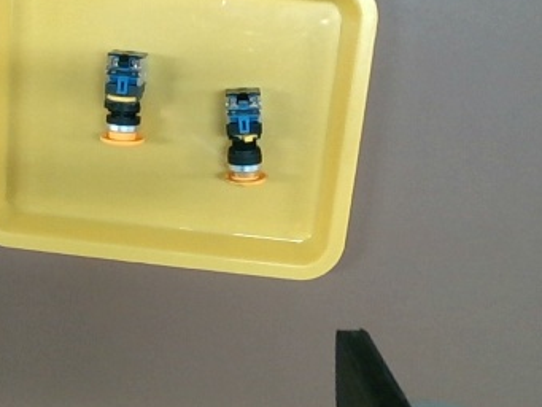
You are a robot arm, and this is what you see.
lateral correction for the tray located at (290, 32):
Right.
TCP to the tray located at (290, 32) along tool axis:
370 mm.
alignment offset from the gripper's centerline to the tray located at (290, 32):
94 mm right / 90 mm up.
